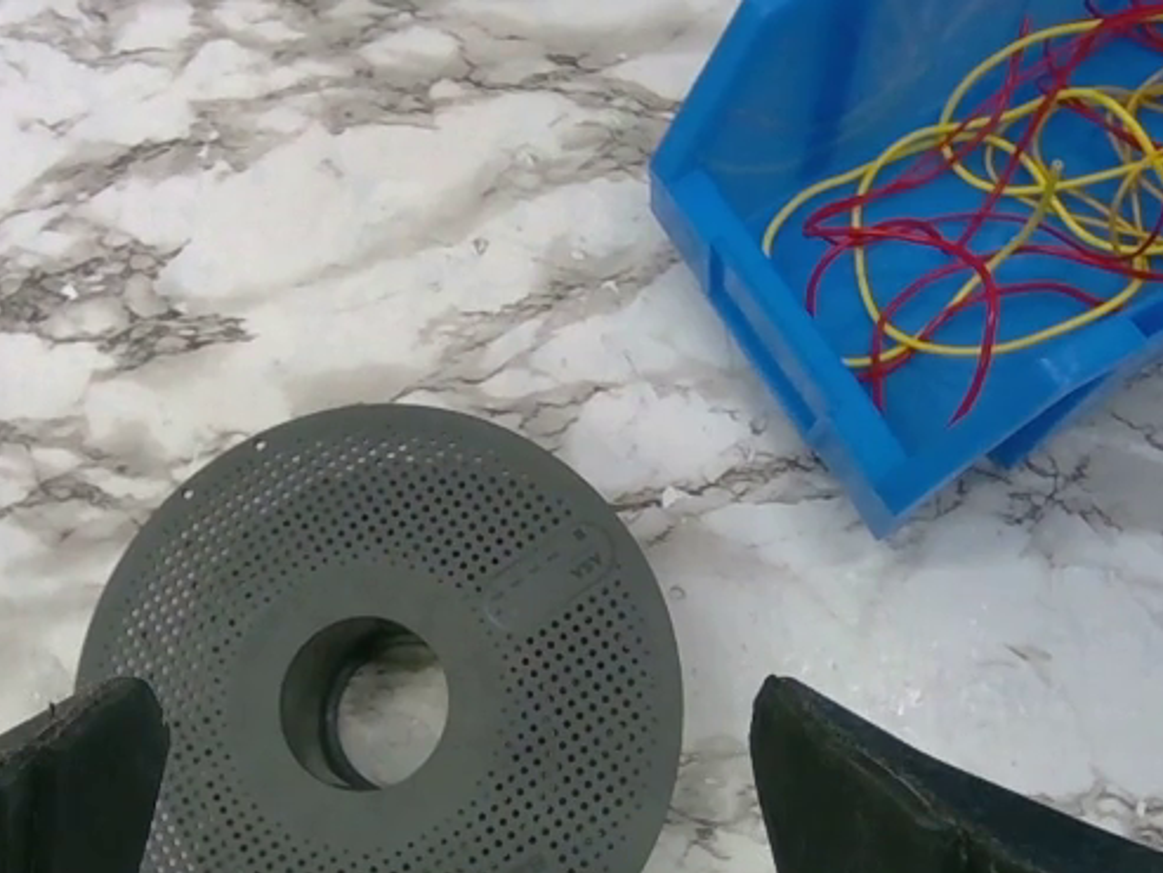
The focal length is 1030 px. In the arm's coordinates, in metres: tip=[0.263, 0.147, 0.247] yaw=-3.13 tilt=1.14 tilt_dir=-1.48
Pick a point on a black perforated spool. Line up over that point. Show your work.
Black perforated spool: at (543, 709)
Spot straight below the gripper: (568, 778)
Error right in the image ≈ -0.007 m
Error up in the image ≈ 0.021 m
Image right, in the arm's axes = (cos(yaw), sin(yaw)) = (cos(-3.13), sin(-3.13)) = (-1.000, -0.012)
Image up, in the arm's axes = (-sin(yaw), cos(yaw)) = (0.012, -1.000)
Move = error right × image right + error up × image up = -0.007 × (-1.000, -0.012) + 0.021 × (0.012, -1.000) = (0.007, -0.021) m
New position = tip + move = (0.263, 0.147) + (0.007, -0.021) = (0.270, 0.126) m
Distance to move = √(0.007² + (-0.021)²) = 0.022 m
Lined up before the move (within 0.02 m)? 0.022 ≥ 0.02, so no
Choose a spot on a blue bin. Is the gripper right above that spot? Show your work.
Blue bin: at (758, 277)
Spot straight below the gripper: (568, 778)
Error right in the image ≈ 0.068 m
Error up in the image ≈ 0.164 m
Image right, in the arm's axes = (cos(yaw), sin(yaw)) = (cos(-3.13), sin(-3.13)) = (-1.000, -0.012)
Image up, in the arm's axes = (-sin(yaw), cos(yaw)) = (0.012, -1.000)
Move = error right × image right + error up × image up = 0.068 × (-1.000, -0.012) + 0.164 × (0.012, -1.000) = (-0.066, -0.165) m
New position = tip + move = (0.263, 0.147) + (-0.066, -0.165) = (0.197, -0.018) m
Distance to move = √((-0.066)² + (-0.165)²) = 0.178 m
Lined up (within 0.02 m)? 0.178 ≥ 0.02, so no
